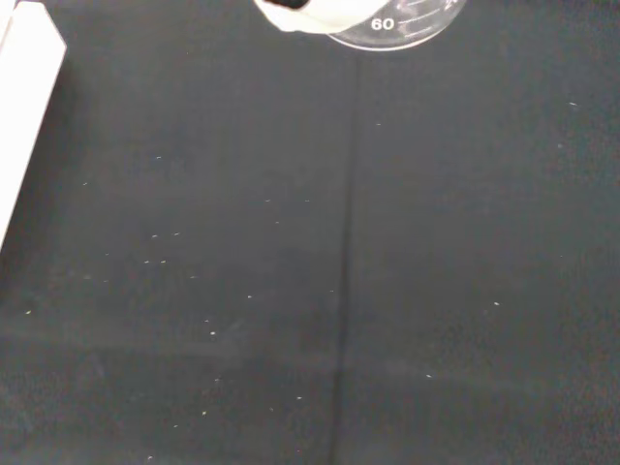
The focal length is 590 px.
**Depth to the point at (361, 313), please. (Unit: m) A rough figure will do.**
0.42 m

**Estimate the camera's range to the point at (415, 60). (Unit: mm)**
509 mm

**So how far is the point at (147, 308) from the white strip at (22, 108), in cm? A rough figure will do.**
18 cm

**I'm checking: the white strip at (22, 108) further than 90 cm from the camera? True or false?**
false

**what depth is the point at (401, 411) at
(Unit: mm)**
393 mm

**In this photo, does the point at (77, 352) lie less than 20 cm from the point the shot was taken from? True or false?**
false

